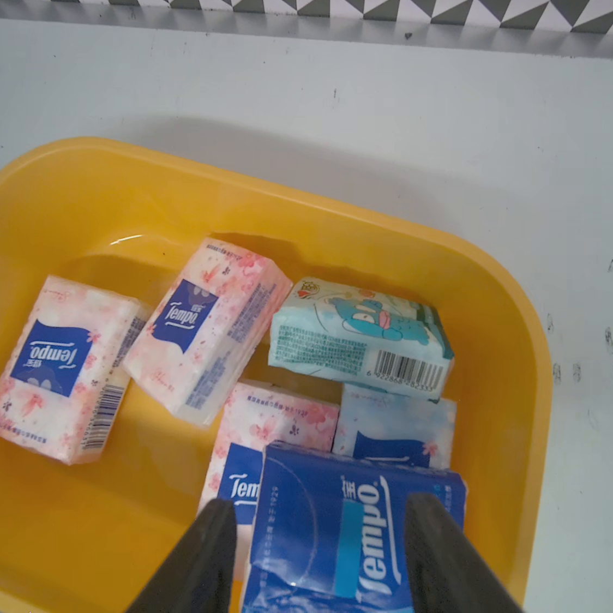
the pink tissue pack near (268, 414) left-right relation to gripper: Left.
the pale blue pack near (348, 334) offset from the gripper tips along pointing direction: 6.7 cm.
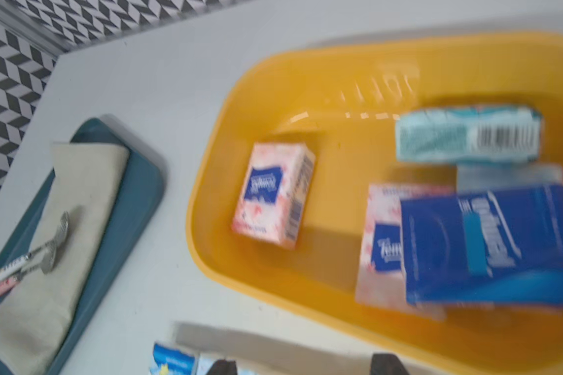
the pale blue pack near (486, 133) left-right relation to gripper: Right.
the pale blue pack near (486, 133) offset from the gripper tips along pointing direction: 10.7 cm.
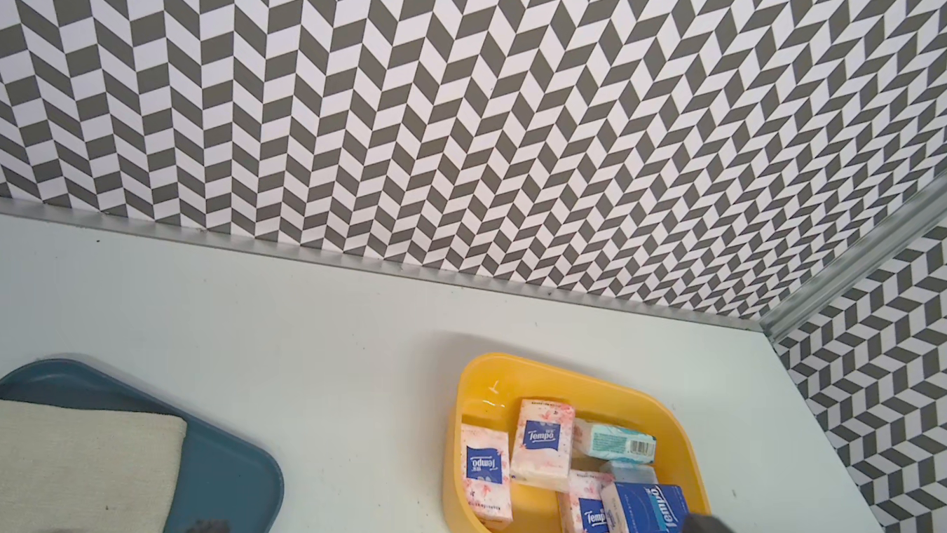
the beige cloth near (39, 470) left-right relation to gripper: Left.
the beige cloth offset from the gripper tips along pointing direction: 16.5 cm.
